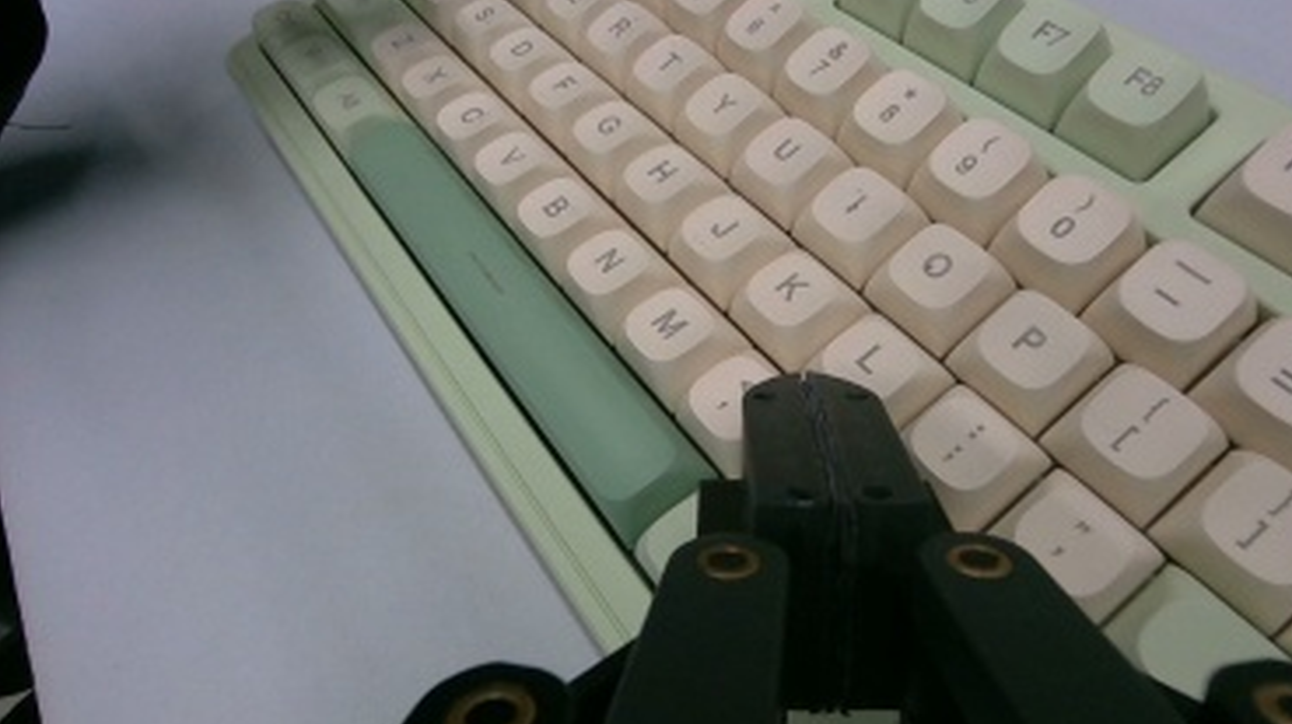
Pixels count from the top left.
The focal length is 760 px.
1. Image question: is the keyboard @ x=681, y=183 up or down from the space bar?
Up.
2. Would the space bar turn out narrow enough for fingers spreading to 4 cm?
Yes.
